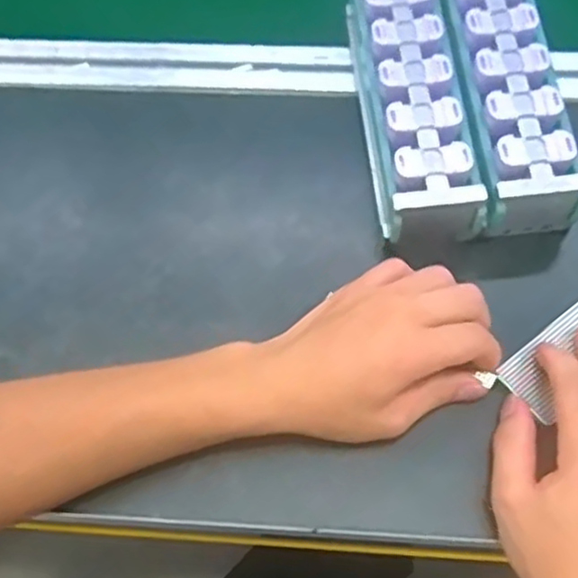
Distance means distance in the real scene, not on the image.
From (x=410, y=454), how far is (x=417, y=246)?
12.9cm

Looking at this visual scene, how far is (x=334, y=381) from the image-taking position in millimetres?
350

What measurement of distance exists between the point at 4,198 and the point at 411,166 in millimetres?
261

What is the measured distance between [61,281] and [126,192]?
75mm

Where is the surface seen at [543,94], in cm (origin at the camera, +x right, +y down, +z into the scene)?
(15.2, -11.5, 43.9)

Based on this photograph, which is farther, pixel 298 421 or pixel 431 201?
pixel 431 201

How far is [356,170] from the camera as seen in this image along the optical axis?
1.526ft

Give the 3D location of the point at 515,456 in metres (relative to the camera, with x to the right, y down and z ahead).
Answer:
(0.117, 0.086, 0.359)

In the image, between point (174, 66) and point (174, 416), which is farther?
point (174, 66)

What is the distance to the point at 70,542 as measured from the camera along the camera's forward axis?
105.8cm

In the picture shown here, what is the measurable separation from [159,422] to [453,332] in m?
0.15

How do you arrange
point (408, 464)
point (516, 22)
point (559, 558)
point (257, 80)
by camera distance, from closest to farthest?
point (559, 558)
point (408, 464)
point (516, 22)
point (257, 80)

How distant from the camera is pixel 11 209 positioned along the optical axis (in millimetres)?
467

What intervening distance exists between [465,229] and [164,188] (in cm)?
19.4

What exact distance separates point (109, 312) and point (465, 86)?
0.849ft

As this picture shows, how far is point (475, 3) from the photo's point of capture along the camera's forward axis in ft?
1.55

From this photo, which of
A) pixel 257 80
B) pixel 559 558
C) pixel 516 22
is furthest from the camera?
pixel 257 80

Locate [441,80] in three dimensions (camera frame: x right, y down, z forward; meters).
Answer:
(0.092, -0.125, 0.445)

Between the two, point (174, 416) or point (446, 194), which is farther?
point (446, 194)

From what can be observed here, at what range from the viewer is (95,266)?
0.45 meters

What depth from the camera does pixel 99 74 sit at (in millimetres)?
525

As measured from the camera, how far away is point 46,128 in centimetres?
50.0

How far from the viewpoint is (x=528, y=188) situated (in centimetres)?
41.2
